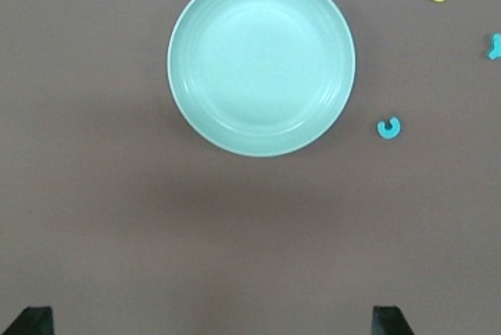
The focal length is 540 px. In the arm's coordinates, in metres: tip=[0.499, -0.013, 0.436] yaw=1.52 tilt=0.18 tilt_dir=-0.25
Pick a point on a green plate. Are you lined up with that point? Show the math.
Green plate: at (261, 53)
Spot straight below the gripper: (252, 65)
Error right in the image ≈ 0.010 m
Error up in the image ≈ 0.014 m
Image right, in the arm's axes = (cos(yaw), sin(yaw)) = (cos(1.52), sin(1.52)) = (0.051, 0.999)
Image up, in the arm's axes = (-sin(yaw), cos(yaw)) = (-0.999, 0.051)
Move = error right × image right + error up × image up = 0.010 × (0.051, 0.999) + 0.014 × (-0.999, 0.051) = (-0.013, 0.011) m
Goal = tip + move = (0.499, -0.013) + (-0.013, 0.011) = (0.486, -0.002) m
Length of the move = √((-0.013)² + 0.011²) = 0.017 m
Lined up (within 0.02 m)? 0.017 < 0.02, so yes
